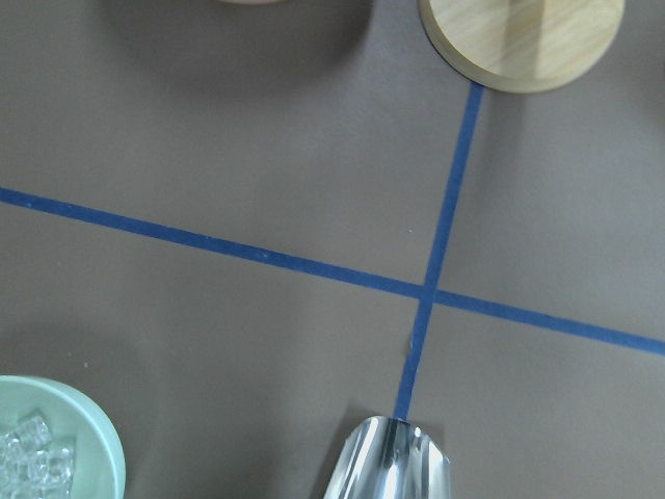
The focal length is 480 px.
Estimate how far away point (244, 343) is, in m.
0.335
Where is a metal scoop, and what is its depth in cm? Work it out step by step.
Position in the image: (389, 460)
Edges: (339, 457), (446, 457)
Apparent span = 446 - 339 = 107 px
Real span ≈ 7.2 cm
Distance from the camera = focal length · real span / apparent span = 480 · 7.2 / 107 = 32.3 cm
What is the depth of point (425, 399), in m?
0.336
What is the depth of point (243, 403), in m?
0.333
